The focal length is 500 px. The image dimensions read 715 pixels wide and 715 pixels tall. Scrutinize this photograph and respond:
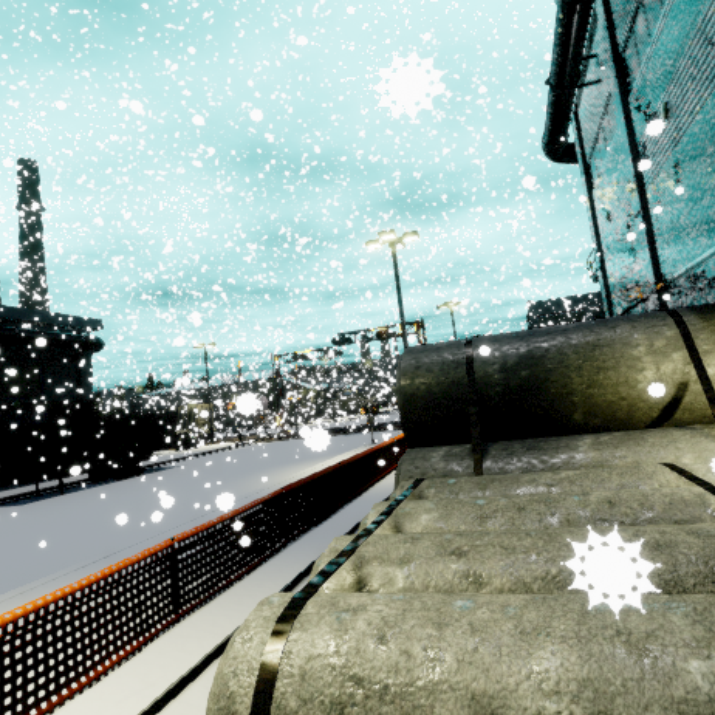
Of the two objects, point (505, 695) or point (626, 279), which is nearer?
point (505, 695)

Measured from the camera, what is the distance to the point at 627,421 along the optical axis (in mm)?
7453

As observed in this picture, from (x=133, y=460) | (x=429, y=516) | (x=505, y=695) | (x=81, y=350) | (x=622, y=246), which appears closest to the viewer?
(x=505, y=695)

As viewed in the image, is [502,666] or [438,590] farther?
[438,590]

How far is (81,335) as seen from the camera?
1334 inches

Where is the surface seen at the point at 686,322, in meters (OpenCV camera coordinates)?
(4.92, -0.54, 7.36)

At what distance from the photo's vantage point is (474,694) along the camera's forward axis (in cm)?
195

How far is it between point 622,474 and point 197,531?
5.74 meters

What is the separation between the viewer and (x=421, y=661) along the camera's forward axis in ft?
6.85

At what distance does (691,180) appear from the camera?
11.4 metres

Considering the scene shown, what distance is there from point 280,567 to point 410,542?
19.8 ft

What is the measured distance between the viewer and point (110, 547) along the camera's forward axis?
12.8 metres

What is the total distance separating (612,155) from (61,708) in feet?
69.2

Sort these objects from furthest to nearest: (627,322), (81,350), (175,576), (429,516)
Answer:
(81,350), (627,322), (175,576), (429,516)

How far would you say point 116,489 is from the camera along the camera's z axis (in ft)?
79.9

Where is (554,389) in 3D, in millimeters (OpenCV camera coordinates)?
(3032, 467, 7597)

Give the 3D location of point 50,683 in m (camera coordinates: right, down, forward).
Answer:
(-3.06, 3.23, 5.06)

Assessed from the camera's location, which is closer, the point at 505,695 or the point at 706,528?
the point at 505,695

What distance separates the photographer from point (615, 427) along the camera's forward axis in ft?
24.9

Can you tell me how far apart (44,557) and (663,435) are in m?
13.8

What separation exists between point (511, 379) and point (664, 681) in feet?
20.4

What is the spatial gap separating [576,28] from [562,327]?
12248mm

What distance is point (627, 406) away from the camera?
735cm
